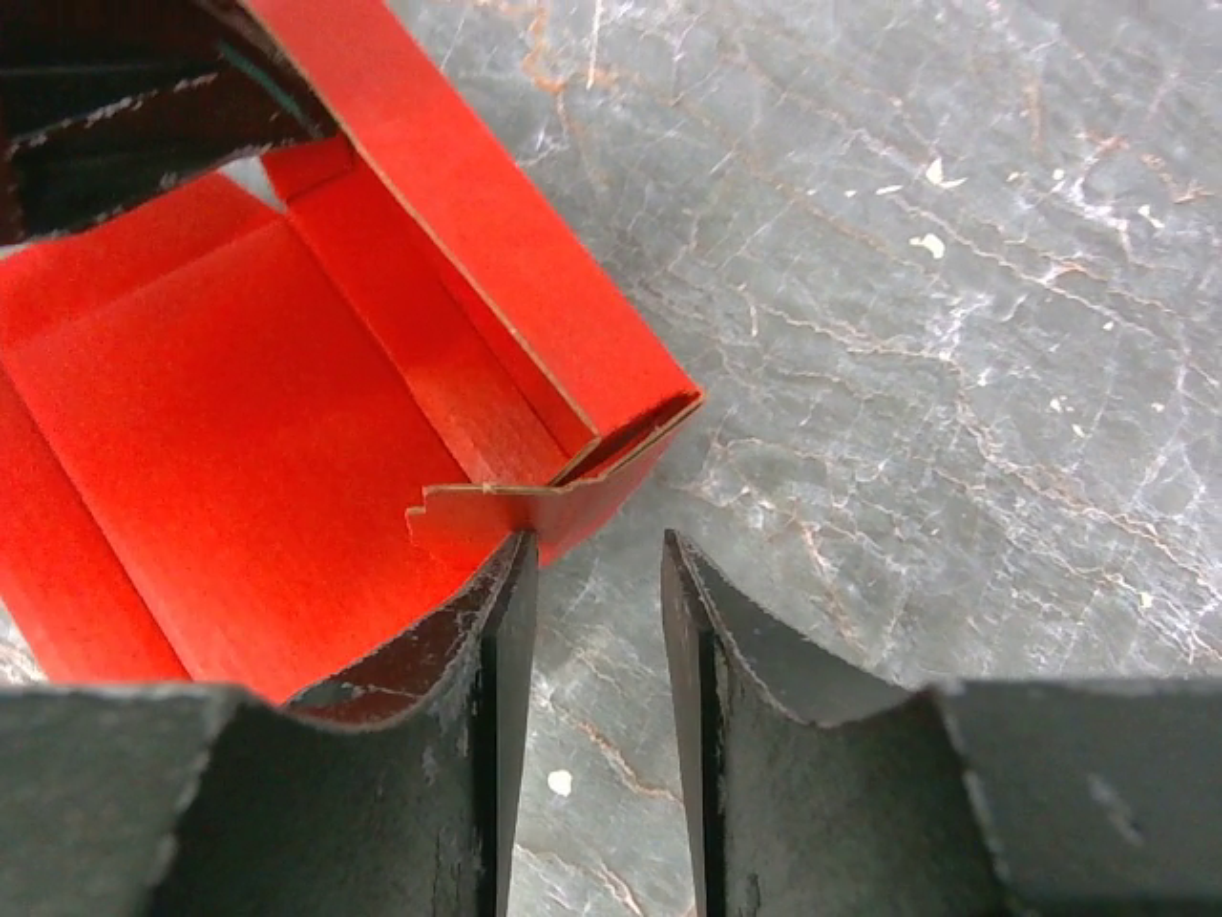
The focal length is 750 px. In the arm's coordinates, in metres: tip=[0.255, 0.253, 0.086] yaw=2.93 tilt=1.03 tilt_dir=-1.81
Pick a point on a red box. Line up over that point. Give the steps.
Red box: at (281, 419)
Where the gripper would land: (583, 558)
Offset right in the picture ≈ -0.083 m
Offset up in the picture ≈ 0.037 m
Picture right, in the arm's axes = (cos(yaw), sin(yaw)) = (cos(2.93), sin(2.93)) = (-0.978, 0.210)
Picture up, in the arm's axes = (-sin(yaw), cos(yaw)) = (-0.210, -0.978)
Move = offset right × picture right + offset up × picture up = -0.083 × (-0.978, 0.210) + 0.037 × (-0.210, -0.978) = (0.073, -0.054) m
Target = tip + move = (0.255, 0.253) + (0.073, -0.054) = (0.328, 0.199) m
Distance to move = √(0.073² + (-0.054)²) = 0.091 m
Lined up to begin with (within 0.02 m)? 0.091 ≥ 0.02, so no
